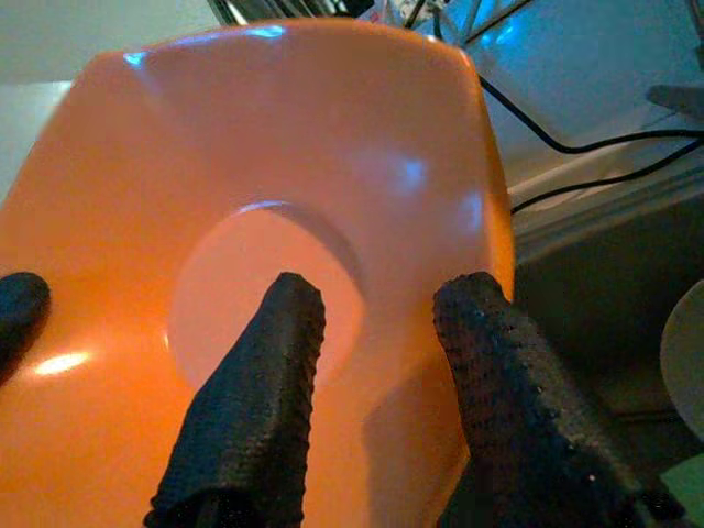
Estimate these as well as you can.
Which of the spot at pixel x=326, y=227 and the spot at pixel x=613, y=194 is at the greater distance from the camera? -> The spot at pixel x=613, y=194
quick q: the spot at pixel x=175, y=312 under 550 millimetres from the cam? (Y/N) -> Y
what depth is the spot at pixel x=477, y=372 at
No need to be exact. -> Around 76 millimetres
